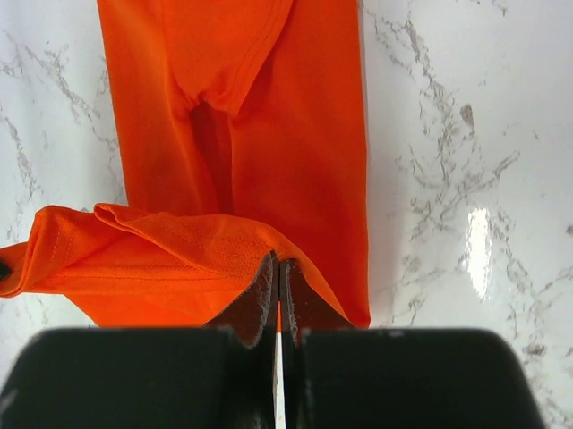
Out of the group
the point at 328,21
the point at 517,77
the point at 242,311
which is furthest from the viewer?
the point at 328,21

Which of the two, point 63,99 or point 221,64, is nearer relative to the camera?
point 221,64

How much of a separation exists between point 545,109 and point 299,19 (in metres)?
0.167

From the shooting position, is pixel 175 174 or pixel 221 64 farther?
pixel 175 174

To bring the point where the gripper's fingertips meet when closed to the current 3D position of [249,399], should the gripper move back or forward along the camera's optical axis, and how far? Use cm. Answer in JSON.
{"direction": "back", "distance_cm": 9.4}

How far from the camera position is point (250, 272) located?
15.6 centimetres

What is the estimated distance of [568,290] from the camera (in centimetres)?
21.9

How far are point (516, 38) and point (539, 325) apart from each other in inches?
7.21

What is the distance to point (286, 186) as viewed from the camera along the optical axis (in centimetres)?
26.3

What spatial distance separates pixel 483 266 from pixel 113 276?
0.231 meters

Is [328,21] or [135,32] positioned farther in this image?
[135,32]

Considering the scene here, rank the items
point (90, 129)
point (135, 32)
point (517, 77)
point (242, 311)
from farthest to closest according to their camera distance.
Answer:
point (90, 129) > point (135, 32) > point (517, 77) > point (242, 311)

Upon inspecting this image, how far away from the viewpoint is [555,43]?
20.3 centimetres

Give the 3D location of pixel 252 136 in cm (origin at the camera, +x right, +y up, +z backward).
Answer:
(-2.4, 5.9, -26.3)

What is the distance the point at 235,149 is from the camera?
0.267m

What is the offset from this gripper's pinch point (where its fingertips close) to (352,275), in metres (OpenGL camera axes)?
(0.052, -0.024, -0.109)

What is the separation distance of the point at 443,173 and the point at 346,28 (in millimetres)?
118

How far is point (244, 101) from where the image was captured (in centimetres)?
25.2

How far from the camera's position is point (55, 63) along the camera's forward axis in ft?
1.121

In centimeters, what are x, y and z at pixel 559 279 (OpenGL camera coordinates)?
(17.5, -4.1, -22.0)

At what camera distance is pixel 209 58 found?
246mm

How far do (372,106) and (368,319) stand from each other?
0.155m

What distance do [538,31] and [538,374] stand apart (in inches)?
8.63

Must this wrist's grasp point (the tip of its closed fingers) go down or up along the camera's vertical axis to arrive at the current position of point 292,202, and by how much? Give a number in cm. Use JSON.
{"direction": "up", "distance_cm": 3.0}

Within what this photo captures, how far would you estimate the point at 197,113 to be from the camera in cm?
26.9

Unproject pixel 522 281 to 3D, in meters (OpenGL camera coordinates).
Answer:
(0.156, -0.043, -0.228)

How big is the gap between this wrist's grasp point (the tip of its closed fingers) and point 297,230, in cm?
11.6
